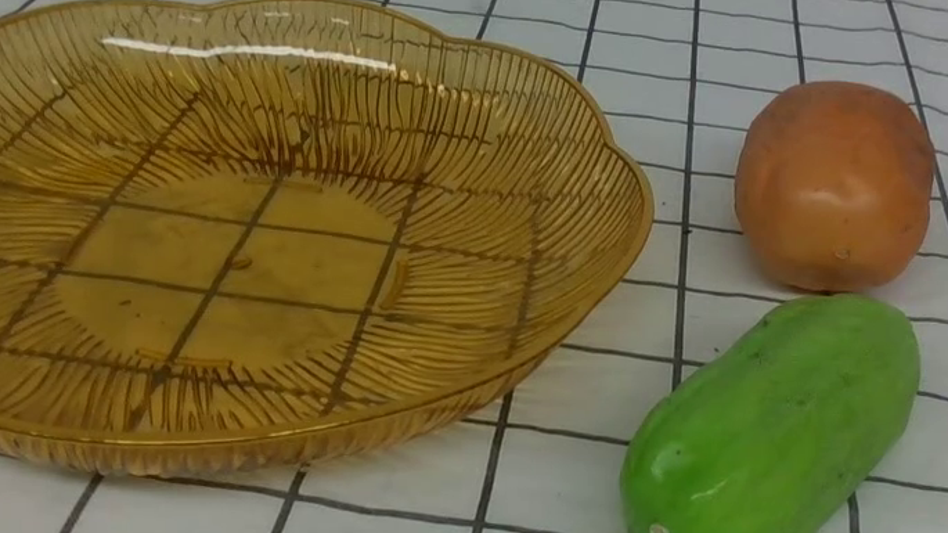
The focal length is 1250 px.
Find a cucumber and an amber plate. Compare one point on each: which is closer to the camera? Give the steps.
Cucumber: at (777, 427), depth ≈ 29.4 cm
Amber plate: at (198, 240), depth ≈ 40.7 cm
Depths: 29.4 < 40.7
Closer: cucumber
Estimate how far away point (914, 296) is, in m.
0.42
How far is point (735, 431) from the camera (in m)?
0.29
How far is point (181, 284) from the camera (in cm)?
38.6
